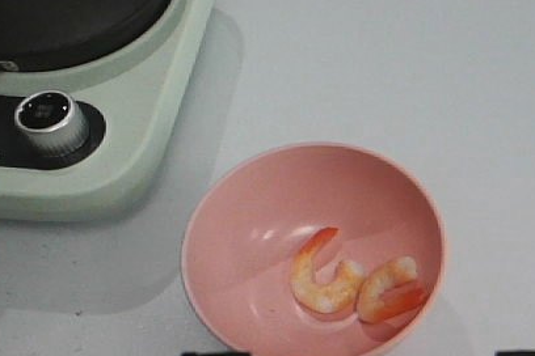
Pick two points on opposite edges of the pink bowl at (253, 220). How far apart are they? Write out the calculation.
Actual size ≈ 13.2 cm
Edges: (203, 200), (424, 311)
Size in pixels = √((424 − 203)² + (311 − 200)²) = 247 px
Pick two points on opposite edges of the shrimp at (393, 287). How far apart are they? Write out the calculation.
Actual size ≈ 3.7 cm
Edges: (356, 302), (416, 278)
Size in pixels = √((416 − 356)² + (302 − 278)²) = 65 px
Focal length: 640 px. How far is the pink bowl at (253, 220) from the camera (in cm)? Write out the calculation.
Depth = focal length × actual size / size in pixels = 640 × 13.2 / 247 = 34.2 cm
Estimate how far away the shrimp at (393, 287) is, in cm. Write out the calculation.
Depth = focal length × actual size / size in pixels = 640 × 3.7 / 65 = 36.4 cm
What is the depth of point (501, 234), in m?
0.41
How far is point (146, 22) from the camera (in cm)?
40.9
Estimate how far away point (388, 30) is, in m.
0.51
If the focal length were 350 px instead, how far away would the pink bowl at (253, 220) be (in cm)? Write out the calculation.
Depth = focal length × actual size / size in pixels = 350 × 13.2 / 247 = 18.7 cm
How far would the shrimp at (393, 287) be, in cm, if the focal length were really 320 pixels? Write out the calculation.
Depth = focal length × actual size / size in pixels = 320 × 3.7 / 65 = 18.2 cm
